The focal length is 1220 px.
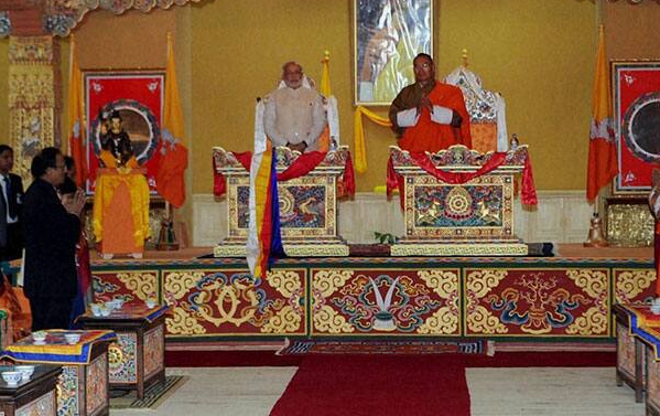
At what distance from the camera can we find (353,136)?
12.8 metres

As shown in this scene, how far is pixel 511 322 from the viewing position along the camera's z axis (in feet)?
30.3

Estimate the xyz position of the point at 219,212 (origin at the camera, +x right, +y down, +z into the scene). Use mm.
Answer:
(-1155, 46, 12782)

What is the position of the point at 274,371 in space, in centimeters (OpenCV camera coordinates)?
(-38, 112, 836)

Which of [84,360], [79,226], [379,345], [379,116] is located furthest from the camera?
[379,116]

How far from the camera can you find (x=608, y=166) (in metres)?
11.4

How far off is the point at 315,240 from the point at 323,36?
3813 mm

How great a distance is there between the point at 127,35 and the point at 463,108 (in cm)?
385

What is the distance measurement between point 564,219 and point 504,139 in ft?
9.09

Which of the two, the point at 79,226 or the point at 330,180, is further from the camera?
the point at 330,180

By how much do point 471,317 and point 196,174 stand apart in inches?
178

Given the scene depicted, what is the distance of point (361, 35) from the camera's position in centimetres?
1257

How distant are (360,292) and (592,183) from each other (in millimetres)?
3176

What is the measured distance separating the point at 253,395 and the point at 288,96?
330 cm

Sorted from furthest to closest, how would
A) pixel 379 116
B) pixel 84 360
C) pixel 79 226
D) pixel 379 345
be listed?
pixel 379 116
pixel 379 345
pixel 79 226
pixel 84 360

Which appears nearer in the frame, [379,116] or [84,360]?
[84,360]

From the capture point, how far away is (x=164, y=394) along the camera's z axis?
298 inches

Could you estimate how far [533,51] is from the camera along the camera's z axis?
12.6m

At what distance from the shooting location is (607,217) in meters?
11.8

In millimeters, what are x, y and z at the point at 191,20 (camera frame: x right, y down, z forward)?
(-1460, -1970, 12816)

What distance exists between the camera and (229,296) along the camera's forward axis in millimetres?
9355

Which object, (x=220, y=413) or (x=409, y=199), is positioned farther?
(x=409, y=199)

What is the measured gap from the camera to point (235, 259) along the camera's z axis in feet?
30.6
